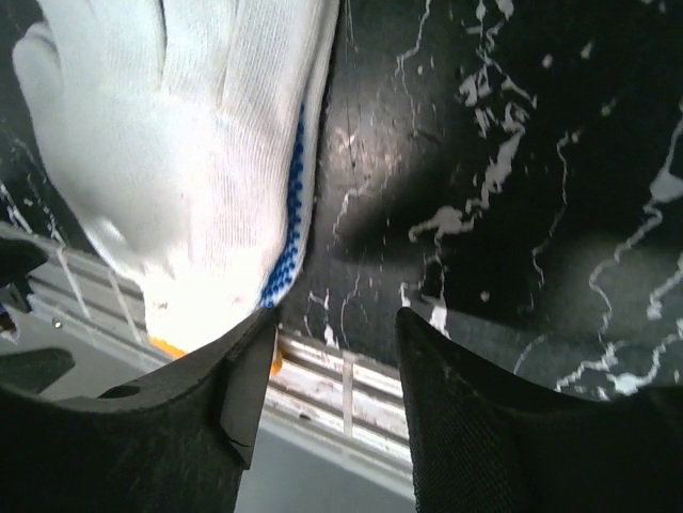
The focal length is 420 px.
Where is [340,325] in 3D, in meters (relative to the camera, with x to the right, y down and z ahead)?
(-0.001, 0.028, 0.186)

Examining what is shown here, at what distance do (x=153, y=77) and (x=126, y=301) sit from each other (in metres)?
0.173

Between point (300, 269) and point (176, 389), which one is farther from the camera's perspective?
point (300, 269)

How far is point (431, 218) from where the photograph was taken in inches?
5.41

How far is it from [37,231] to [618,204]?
0.317m

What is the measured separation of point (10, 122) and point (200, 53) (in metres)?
0.161

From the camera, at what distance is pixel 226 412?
0.083 m

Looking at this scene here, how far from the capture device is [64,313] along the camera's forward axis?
31.9cm

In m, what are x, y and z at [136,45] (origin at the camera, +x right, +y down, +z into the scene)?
(-0.068, -0.071, 0.136)

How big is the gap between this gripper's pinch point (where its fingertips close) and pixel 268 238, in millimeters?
37

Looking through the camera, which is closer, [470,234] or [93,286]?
[470,234]

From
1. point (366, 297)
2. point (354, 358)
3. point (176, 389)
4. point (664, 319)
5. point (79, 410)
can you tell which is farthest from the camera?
point (354, 358)

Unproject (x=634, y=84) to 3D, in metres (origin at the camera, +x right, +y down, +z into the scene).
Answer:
(0.067, -0.041, 0.095)

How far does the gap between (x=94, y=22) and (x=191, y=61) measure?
0.043 metres

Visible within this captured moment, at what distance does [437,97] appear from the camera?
117 millimetres

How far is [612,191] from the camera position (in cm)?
10.9

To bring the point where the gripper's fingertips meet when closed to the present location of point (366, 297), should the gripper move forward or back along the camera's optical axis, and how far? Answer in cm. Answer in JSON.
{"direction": "forward", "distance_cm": 2.1}

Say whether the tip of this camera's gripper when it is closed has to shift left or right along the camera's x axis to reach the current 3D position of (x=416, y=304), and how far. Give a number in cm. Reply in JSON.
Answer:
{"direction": "right", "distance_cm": 3.1}

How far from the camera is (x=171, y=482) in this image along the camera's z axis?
61 mm

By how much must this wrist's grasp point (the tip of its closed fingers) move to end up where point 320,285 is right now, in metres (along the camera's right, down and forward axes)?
(-0.007, -0.009, 0.029)

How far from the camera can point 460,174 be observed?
0.411ft

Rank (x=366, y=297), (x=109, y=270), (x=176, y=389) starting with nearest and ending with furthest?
(x=176, y=389), (x=366, y=297), (x=109, y=270)

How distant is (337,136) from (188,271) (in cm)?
9.3

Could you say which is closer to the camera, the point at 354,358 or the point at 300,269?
the point at 300,269

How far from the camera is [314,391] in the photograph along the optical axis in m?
0.224

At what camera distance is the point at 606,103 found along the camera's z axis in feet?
0.327

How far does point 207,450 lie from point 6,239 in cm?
15.9
